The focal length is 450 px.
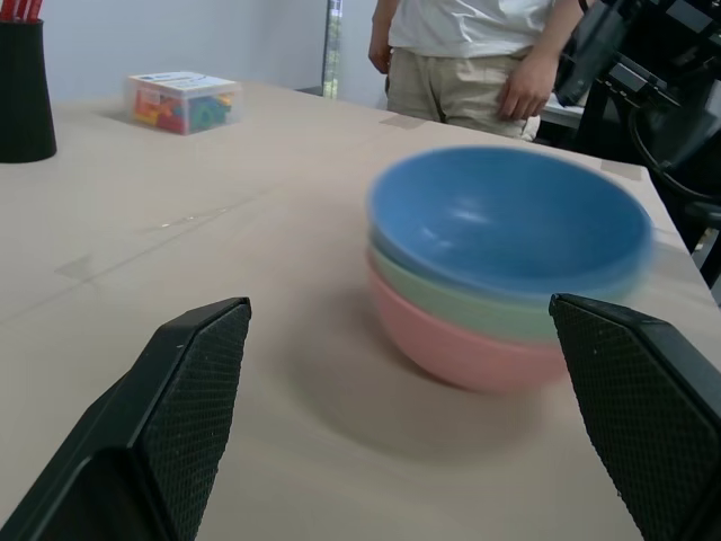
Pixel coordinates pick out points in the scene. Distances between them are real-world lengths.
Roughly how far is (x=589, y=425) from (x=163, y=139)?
1.955 ft

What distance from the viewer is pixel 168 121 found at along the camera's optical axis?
57.6cm

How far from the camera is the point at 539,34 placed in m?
0.909

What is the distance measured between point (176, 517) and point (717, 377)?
8.1cm

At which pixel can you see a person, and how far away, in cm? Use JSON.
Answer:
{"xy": [473, 58], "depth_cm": 93.8}

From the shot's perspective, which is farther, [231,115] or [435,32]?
[435,32]

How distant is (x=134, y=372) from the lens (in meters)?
0.067

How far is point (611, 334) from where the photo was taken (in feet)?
0.261

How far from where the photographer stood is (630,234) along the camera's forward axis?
0.221 m

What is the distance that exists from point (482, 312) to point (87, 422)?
0.151 metres

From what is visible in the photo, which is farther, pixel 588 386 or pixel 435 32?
pixel 435 32

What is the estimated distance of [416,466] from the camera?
0.637 feet

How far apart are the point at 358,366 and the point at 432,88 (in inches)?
35.49

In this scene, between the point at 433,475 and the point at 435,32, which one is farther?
the point at 435,32

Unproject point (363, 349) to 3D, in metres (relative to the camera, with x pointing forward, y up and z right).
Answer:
(0.254, -0.044, 0.002)

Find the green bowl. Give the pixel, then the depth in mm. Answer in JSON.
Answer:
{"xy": [484, 311], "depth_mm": 182}

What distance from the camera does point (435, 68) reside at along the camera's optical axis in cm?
97.2

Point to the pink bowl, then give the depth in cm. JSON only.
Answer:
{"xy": [461, 348], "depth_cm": 20.0}

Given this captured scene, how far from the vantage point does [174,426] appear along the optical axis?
64 millimetres

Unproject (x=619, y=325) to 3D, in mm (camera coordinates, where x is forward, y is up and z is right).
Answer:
(77, -9, 45)
